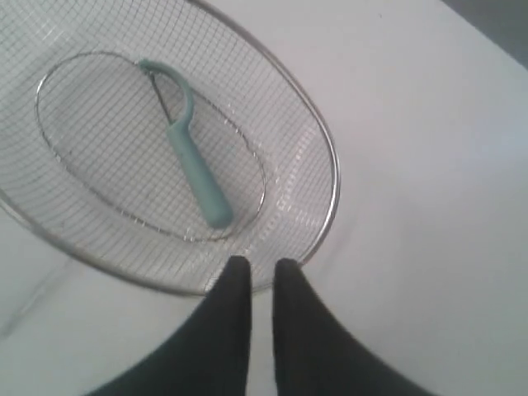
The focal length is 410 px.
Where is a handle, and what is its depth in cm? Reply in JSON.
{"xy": [217, 212], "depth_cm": 32.5}
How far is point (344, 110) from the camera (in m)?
0.410
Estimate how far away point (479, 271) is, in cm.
41.1
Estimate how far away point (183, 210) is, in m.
0.350
